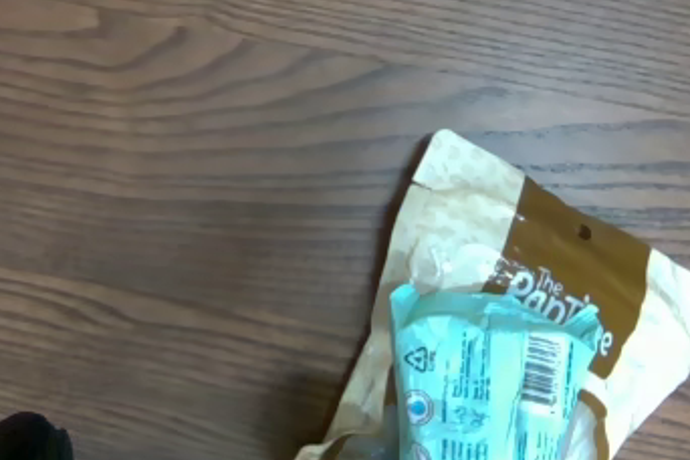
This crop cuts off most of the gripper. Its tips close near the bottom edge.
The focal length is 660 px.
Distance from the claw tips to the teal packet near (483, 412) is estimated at 15.4 centimetres.
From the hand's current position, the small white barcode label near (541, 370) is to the right.
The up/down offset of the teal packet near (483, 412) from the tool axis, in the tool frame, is 9.5 centimetres down.
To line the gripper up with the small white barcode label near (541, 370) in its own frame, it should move 6.3 centimetres to the right and 8.3 centimetres down.
